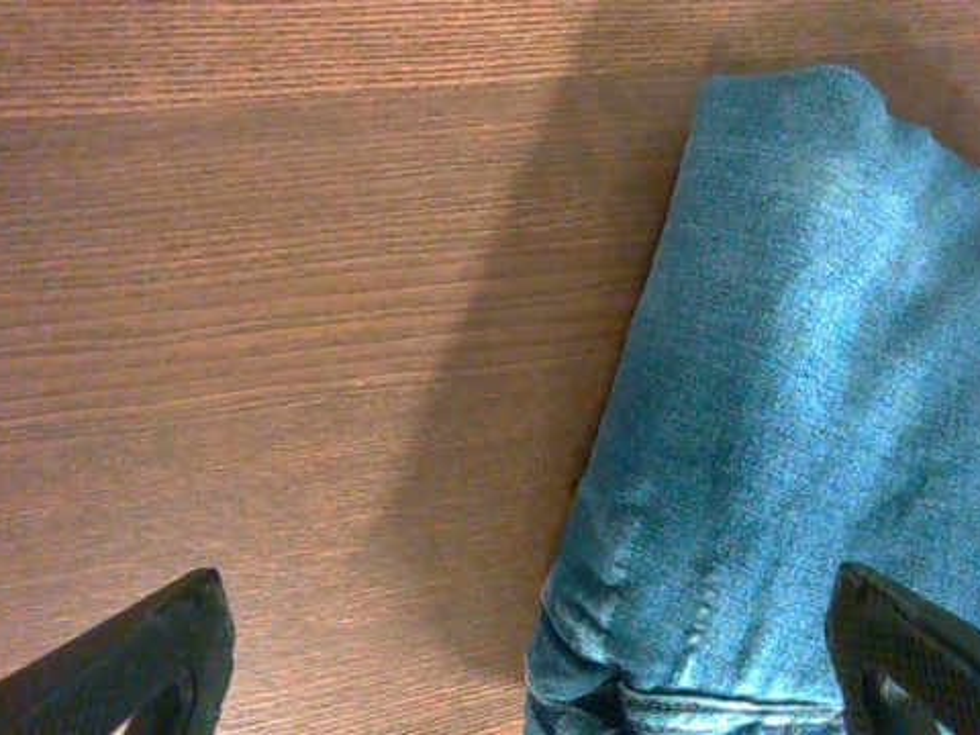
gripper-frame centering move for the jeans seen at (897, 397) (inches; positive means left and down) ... [-4.4, 1.0]
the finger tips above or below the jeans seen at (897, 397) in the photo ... below
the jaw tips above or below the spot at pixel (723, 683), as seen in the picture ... above
